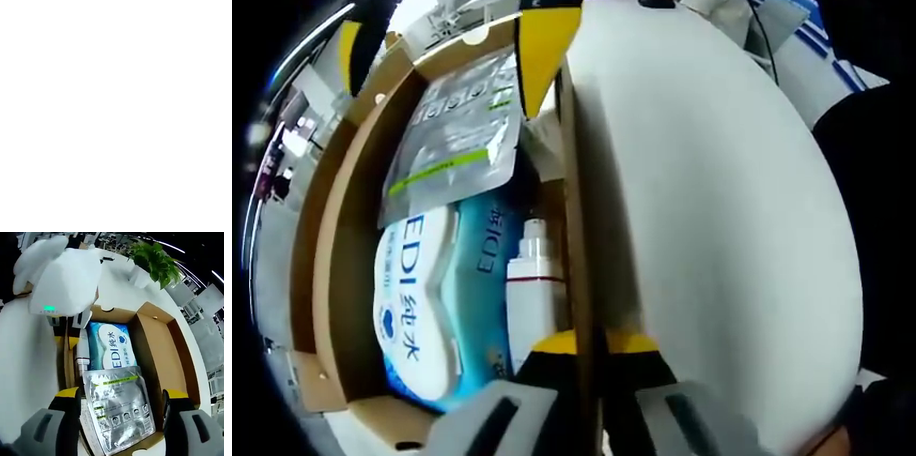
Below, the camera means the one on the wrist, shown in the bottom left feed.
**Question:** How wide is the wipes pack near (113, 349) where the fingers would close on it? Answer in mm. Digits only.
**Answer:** 89

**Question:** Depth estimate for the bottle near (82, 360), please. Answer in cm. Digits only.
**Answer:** 18.4

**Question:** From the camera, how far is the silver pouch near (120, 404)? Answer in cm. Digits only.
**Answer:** 14.3

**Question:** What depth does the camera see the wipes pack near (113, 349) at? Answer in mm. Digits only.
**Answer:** 189

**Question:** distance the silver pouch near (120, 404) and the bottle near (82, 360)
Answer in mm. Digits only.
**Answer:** 108

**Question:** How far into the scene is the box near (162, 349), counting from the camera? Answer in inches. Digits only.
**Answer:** 8.8

